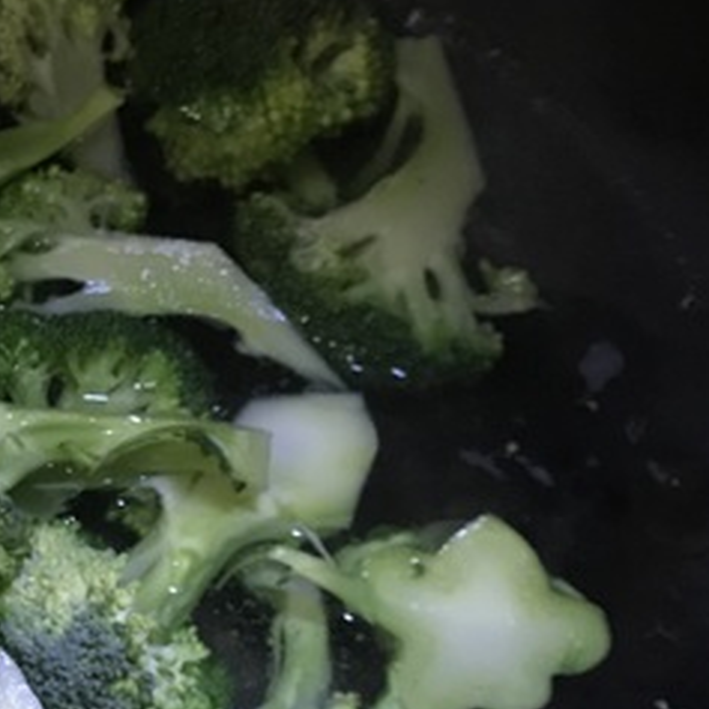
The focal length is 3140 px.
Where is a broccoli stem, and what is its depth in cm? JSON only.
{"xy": [172, 291], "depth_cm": 51.5}
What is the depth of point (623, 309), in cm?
51.9
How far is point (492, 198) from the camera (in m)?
0.526
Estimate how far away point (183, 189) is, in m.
0.529
